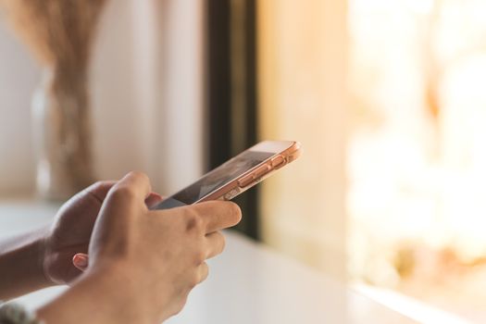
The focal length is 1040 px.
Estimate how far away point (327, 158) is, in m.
1.087
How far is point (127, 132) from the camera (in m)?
1.737
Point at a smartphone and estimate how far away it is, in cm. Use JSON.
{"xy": [237, 174], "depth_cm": 67.0}
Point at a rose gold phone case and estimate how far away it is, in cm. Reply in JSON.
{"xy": [255, 173], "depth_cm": 66.3}
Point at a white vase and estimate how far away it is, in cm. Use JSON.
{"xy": [61, 135], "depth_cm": 148.6}
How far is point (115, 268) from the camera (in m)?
0.560
